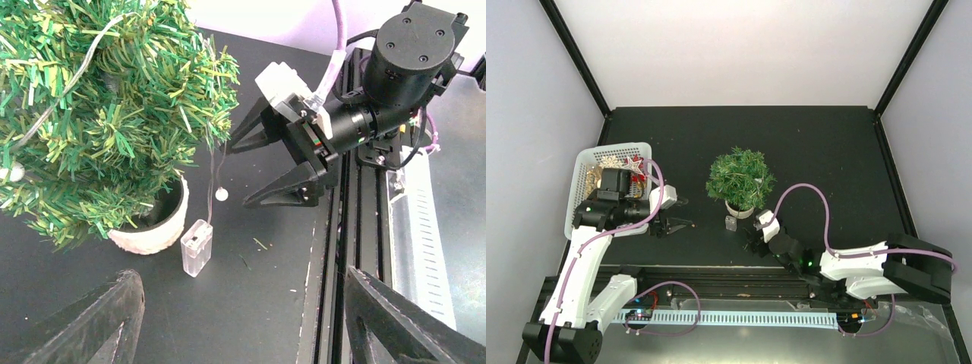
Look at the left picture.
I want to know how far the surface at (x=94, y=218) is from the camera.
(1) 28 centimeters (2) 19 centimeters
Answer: 2
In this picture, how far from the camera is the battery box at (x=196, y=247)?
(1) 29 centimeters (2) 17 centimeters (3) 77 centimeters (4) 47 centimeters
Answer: 1
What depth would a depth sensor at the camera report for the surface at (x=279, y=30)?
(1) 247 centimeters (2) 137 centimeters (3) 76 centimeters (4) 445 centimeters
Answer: 3
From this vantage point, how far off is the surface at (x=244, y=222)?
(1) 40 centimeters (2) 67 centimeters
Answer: 1
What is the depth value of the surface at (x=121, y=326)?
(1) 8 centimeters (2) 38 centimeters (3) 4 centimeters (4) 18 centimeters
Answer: 1
